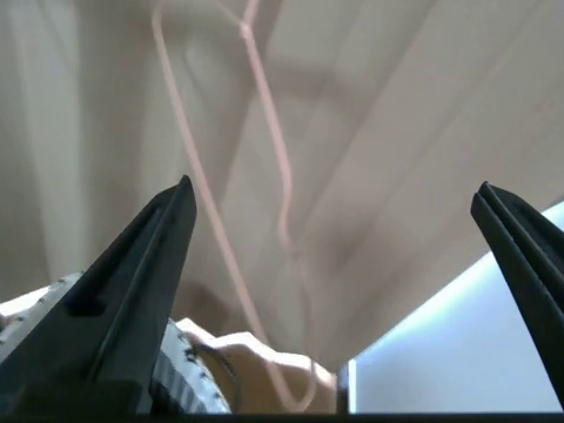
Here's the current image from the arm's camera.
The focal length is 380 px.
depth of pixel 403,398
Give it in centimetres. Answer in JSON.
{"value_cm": 84.4}
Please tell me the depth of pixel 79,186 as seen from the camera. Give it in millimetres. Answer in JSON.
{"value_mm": 702}
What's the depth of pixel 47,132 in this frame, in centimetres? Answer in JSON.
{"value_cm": 60.5}
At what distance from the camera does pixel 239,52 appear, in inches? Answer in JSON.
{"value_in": 19.6}
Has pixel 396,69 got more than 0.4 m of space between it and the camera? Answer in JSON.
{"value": true}
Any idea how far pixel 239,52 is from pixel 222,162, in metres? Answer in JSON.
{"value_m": 0.200}
